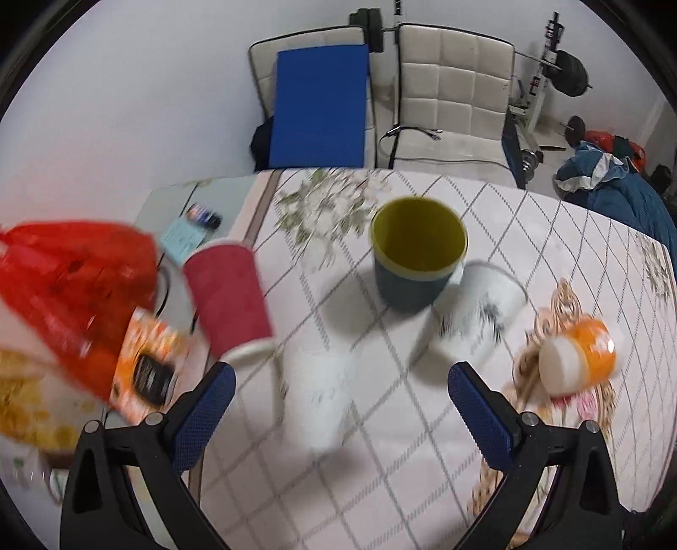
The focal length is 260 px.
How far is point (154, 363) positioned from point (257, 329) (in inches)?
5.32

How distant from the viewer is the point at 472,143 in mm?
730

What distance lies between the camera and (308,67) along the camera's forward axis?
1.900ft

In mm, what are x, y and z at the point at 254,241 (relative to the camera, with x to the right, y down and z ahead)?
(-110, -58, 318)

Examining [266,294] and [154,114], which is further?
[154,114]

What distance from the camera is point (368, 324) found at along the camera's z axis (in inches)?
10.15

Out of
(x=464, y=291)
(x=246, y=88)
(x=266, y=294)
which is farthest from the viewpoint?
(x=246, y=88)

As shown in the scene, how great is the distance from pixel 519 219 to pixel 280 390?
0.358 m

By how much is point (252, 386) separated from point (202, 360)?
0.243 feet

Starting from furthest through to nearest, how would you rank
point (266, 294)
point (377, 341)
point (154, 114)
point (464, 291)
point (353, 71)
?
point (353, 71) > point (154, 114) > point (266, 294) > point (377, 341) > point (464, 291)

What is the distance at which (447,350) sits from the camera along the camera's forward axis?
7.54 inches

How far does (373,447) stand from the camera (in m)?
0.211

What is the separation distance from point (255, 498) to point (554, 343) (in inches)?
13.53

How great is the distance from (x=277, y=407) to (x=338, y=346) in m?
0.089

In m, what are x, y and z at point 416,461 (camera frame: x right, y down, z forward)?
(0.073, 0.167, 0.199)

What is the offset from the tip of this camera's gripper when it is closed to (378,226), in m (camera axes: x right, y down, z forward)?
(0.029, -0.081, 0.062)

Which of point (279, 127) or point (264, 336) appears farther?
point (279, 127)

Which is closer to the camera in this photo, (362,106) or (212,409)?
(212,409)

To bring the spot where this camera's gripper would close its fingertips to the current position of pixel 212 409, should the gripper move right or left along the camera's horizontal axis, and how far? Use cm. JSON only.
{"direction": "left", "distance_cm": 5.1}

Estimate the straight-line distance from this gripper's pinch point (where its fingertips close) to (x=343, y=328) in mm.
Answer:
130

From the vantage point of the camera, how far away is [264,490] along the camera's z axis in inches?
7.98

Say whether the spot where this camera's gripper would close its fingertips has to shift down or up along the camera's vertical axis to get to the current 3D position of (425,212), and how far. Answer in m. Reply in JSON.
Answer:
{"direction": "up", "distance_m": 0.094}

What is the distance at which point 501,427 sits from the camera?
0.065 metres

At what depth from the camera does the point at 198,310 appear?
22.4cm

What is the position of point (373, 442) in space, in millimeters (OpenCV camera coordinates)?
(32, 147, 213)

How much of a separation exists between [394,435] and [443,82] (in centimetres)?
94.7

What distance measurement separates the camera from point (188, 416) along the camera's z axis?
7.0cm
